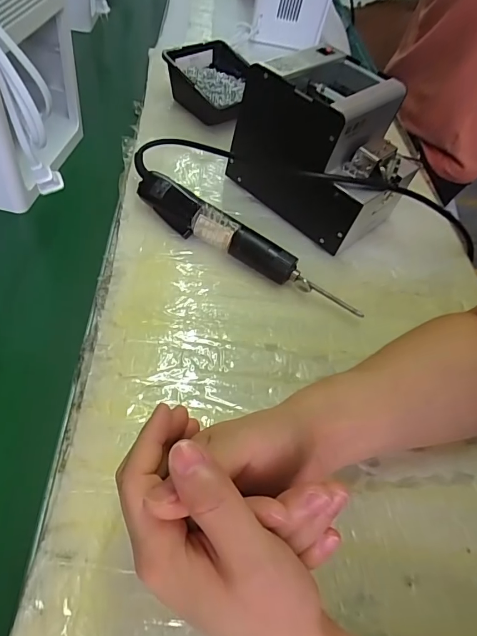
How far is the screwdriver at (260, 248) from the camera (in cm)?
44.8
